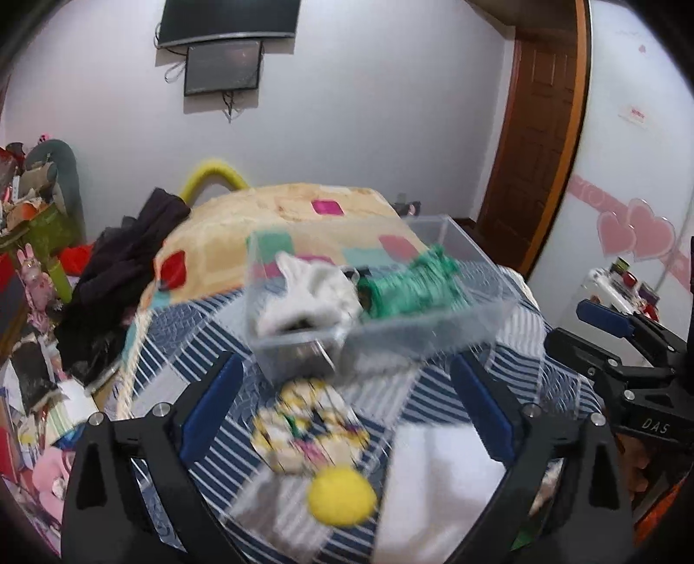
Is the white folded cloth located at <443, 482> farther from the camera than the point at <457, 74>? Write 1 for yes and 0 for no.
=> 0
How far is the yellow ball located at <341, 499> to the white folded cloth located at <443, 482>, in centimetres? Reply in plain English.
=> distance from the yellow ball located at <341, 499> to the white folded cloth located at <443, 482> is roughly 6.7 centimetres
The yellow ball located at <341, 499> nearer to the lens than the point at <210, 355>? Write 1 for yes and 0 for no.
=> 1
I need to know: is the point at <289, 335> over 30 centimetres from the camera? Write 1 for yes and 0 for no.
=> 0
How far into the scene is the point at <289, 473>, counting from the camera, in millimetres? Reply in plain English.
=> The distance between the lens and the point at <289, 473> is 169 millimetres.
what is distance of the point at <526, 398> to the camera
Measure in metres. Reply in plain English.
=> The point at <526, 398> is at a depth of 0.222 metres.
